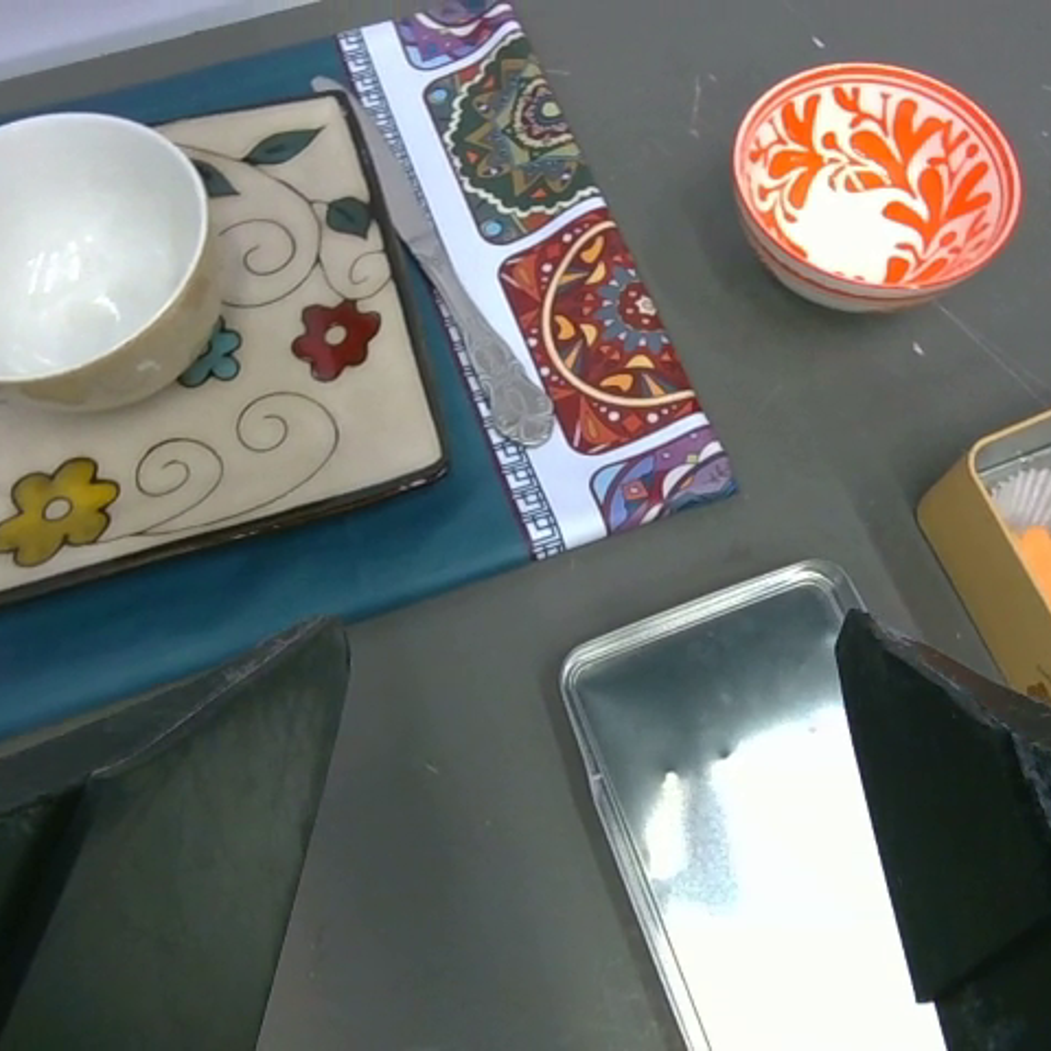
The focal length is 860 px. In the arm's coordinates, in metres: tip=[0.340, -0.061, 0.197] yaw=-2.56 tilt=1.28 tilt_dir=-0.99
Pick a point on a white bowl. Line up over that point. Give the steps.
White bowl: at (42, 252)
Going straight down, the gripper lands at: (592, 772)
Gap right in the image ≈ -0.223 m
Gap up in the image ≈ 0.194 m
Image right, in the arm's axes = (cos(yaw), sin(yaw)) = (cos(-2.56), sin(-2.56)) = (-0.836, -0.549)
Image up, in the arm's axes = (-sin(yaw), cos(yaw)) = (0.549, -0.836)
Move = gap right * image right + gap up * image up = -0.223 * (-0.836, -0.549) + 0.194 * (0.549, -0.836) = (0.293, -0.040) m
Goal = tip + move = (0.340, -0.061) + (0.293, -0.040) = (0.633, -0.101) m
Length of the move = sqrt(0.293^2 + (-0.040)^2) = 0.296 m
Already lined up (within 0.02 m)? 0.296 >= 0.02, so no
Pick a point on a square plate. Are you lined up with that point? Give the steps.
Square plate: at (200, 482)
Going straight down, the gripper lands at: (592, 772)
Gap right in the image ≈ -0.155 m
Gap up in the image ≈ 0.105 m
Image right, in the arm's axes = (cos(yaw), sin(yaw)) = (cos(-2.56), sin(-2.56)) = (-0.836, -0.549)
Image up, in the arm's axes = (-sin(yaw), cos(yaw)) = (0.549, -0.836)
Move = gap right * image right + gap up * image up = -0.155 * (-0.836, -0.549) + 0.105 * (0.549, -0.836) = (0.187, -0.003) m
Goal = tip + move = (0.340, -0.061) + (0.187, -0.003) = (0.527, -0.064) m
Length of the move = sqrt(0.187^2 + (-0.003)^2) = 0.187 m
Lined up (within 0.02 m)? 0.187 >= 0.02, so no
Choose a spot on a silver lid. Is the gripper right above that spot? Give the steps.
Silver lid: at (747, 811)
Going straight down, the gripper lands at: (592, 772)
Gap right in the image ≈ 0.055 m
Gap up in the image ≈ -0.013 m
Image right, in the arm's axes = (cos(yaw), sin(yaw)) = (cos(-2.56), sin(-2.56)) = (-0.836, -0.549)
Image up, in the arm's axes = (-sin(yaw), cos(yaw)) = (0.549, -0.836)
Move = gap right * image right + gap up * image up = 0.055 * (-0.836, -0.549) + (-0.013) * (0.549, -0.836) = (-0.053, -0.019) m
Goal = tip + move = (0.340, -0.061) + (-0.053, -0.019) = (0.287, -0.080) m
Length of the move = sqrt((-0.053)^2 + (-0.019)^2) = 0.056 m
Lined up (within 0.02 m)? 0.056 >= 0.02, so no
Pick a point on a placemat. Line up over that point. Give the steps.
Placemat: at (594, 351)
Going straight down, the gripper lands at: (592, 772)
Gap right in the image ≈ 0.000 m
Gap up in the image ≈ 0.171 m
Image right, in the arm's axes = (cos(yaw), sin(yaw)) = (cos(-2.56), sin(-2.56)) = (-0.836, -0.549)
Image up, in the arm's axes = (-sin(yaw), cos(yaw)) = (0.549, -0.836)
Move = gap right * image right + gap up * image up = 0.000 * (-0.836, -0.549) + 0.171 * (0.549, -0.836) = (0.094, -0.143) m
Goal = tip + move = (0.340, -0.061) + (0.094, -0.143) = (0.434, -0.204) m
Length of the move = sqrt(0.094^2 + (-0.143)^2) = 0.171 m
Already lined up (within 0.02 m)? 0.171 >= 0.02, so no
